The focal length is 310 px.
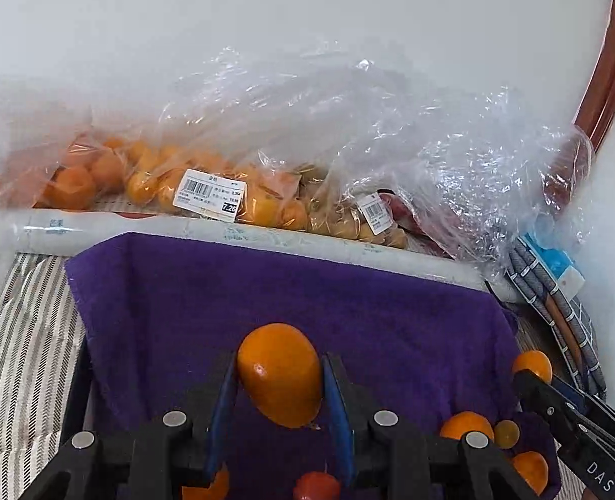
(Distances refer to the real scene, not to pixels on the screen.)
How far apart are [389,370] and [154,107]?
30.6 centimetres

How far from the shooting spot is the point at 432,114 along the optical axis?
11.53 inches

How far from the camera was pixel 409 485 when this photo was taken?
5.0cm

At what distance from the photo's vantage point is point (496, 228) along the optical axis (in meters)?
0.288

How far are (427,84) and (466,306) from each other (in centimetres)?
22.9

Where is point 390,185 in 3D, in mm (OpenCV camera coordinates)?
(81, -63, 289)

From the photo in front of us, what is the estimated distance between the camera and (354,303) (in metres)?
0.226

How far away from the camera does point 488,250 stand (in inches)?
11.45

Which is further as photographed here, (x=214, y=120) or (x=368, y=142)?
(x=368, y=142)

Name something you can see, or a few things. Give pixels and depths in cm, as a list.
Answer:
- purple towel (334, 299): 22.1 cm

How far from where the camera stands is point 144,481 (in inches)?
1.79

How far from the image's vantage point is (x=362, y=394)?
8.8 centimetres

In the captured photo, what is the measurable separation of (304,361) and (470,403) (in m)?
0.179

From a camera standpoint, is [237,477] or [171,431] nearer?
[171,431]

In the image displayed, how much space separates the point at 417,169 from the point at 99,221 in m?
0.297

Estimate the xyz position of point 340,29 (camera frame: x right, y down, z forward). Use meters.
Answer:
(0.038, -0.222, 0.252)

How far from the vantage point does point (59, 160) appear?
0.175 metres
